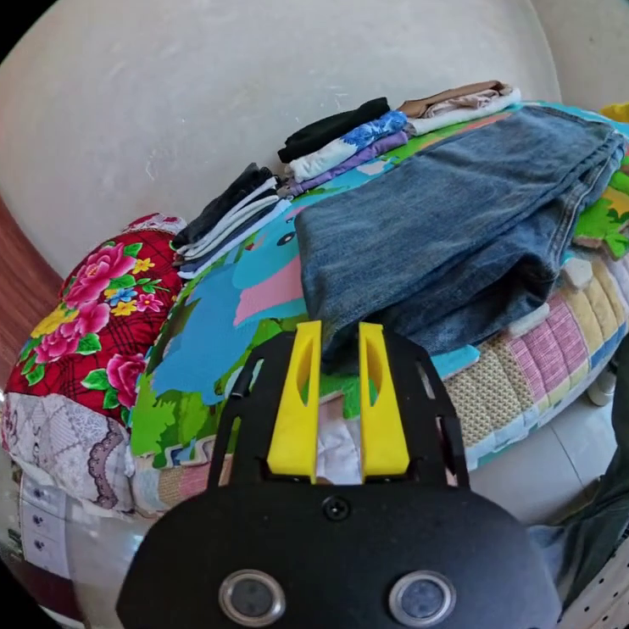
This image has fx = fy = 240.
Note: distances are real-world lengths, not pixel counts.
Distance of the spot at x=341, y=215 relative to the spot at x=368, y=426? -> roughly 38.5 centimeters
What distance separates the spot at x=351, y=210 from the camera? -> roughly 39.5 centimeters
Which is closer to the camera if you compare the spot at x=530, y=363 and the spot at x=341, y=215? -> the spot at x=530, y=363
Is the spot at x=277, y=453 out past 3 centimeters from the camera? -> yes
